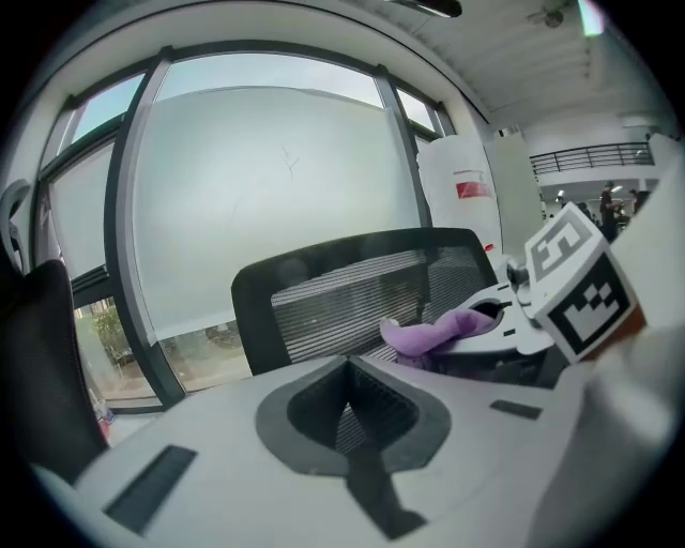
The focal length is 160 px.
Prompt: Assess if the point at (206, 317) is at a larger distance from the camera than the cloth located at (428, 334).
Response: yes

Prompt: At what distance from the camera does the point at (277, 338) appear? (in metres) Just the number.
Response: 0.167

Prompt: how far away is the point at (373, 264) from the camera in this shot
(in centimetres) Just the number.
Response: 24.9

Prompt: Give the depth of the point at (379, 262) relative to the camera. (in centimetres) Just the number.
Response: 25.4

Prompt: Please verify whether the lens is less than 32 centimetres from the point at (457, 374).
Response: yes

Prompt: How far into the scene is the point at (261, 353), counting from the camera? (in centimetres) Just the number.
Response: 15.2

